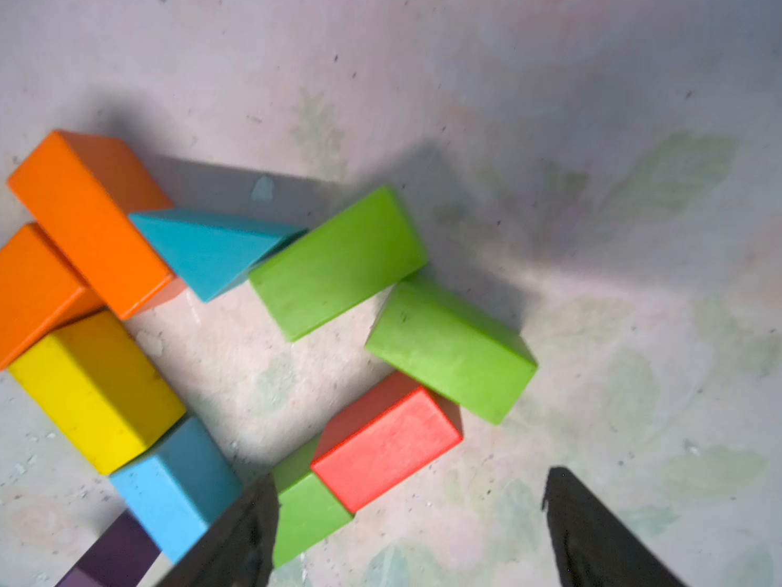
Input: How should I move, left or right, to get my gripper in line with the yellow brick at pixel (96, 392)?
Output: left
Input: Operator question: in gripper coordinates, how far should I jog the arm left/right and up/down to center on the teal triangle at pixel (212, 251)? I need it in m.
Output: left by 0.070 m, up by 0.038 m
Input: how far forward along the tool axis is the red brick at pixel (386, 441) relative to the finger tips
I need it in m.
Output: 0.040 m
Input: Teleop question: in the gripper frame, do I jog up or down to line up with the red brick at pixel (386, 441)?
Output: down
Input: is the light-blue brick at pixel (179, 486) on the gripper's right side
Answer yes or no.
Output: no
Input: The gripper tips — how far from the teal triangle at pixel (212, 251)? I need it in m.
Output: 0.097 m
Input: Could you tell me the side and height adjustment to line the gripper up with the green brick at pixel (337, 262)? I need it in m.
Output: left by 0.024 m, up by 0.036 m
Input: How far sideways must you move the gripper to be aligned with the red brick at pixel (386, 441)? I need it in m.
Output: left by 0.007 m
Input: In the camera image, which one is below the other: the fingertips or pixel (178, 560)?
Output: pixel (178, 560)
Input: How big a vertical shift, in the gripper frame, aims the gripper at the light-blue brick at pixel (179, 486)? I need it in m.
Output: down by 0.061 m
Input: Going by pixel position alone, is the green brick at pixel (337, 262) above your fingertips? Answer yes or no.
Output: yes
